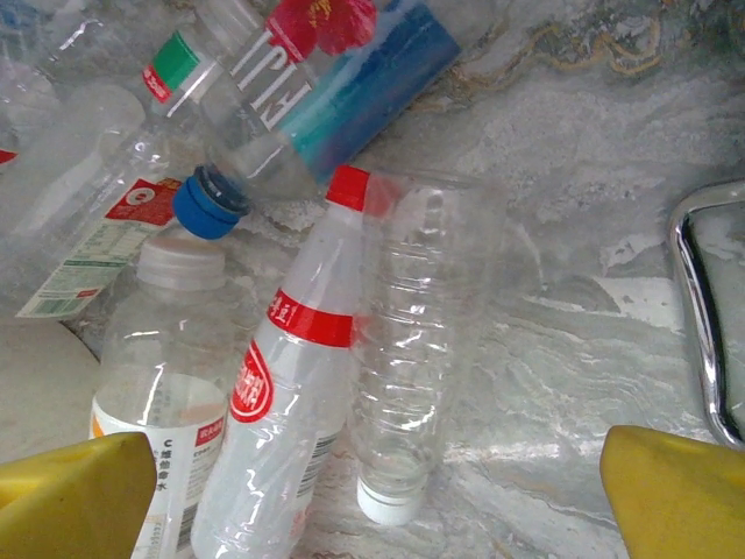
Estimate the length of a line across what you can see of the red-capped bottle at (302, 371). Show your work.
Real size ≈ 5.1 cm
Edge pixels: (246, 353), (351, 388)
Apparent size = √((351 - 246)² + (388 - 353)²) = 111 px
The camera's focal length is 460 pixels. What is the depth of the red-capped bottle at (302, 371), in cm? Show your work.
Distance = focal length · real size / apparent size = 460 · 5.1 / 111 = 21.1 cm
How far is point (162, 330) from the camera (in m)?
0.236
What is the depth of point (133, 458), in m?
0.087
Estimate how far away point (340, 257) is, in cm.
19.9
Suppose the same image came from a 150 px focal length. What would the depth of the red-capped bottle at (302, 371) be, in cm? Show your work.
Distance = focal length · real size / apparent size = 150 · 5.1 / 111 = 6.9 cm
